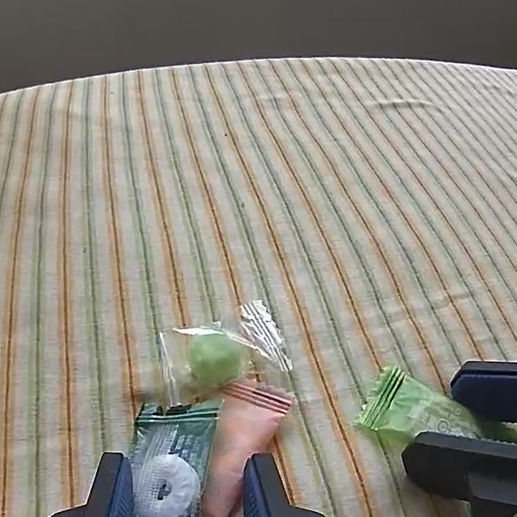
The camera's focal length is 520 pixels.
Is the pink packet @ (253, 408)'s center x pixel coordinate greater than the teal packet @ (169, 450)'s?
yes
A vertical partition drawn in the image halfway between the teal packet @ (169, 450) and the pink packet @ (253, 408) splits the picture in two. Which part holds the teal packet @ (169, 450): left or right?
left
